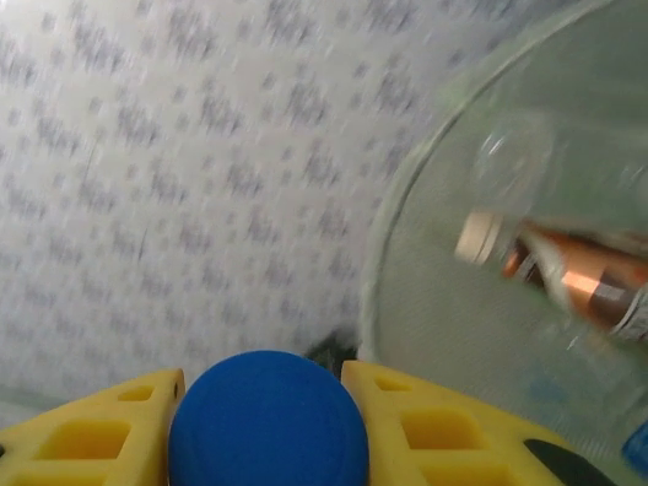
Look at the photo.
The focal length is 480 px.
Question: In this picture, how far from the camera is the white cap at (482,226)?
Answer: 29.1 cm.

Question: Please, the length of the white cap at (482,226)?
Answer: 3.2 cm.

